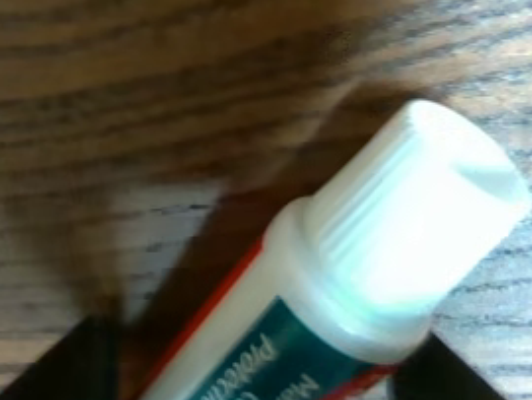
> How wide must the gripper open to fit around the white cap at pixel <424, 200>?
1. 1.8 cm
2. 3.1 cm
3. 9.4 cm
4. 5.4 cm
1.
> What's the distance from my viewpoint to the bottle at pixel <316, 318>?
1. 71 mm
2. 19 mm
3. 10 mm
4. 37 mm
1.
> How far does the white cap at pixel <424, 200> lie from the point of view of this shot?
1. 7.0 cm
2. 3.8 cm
1.
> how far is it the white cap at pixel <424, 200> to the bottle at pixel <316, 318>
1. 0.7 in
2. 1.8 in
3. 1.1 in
1.
